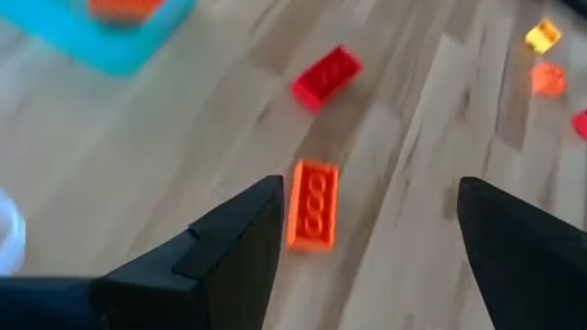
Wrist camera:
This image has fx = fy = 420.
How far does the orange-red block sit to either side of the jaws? The lateral offset of the orange-red block from the gripper fingertips is 1.2 inches left.
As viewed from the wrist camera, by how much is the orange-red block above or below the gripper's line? The TCP, moving up or down in the tool frame to center on the orange-red block, needs to go 4.5 inches down.
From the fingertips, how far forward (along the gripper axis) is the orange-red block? Moving straight along its axis, the tool tip reaches the level of the orange-red block after 7.6 inches.
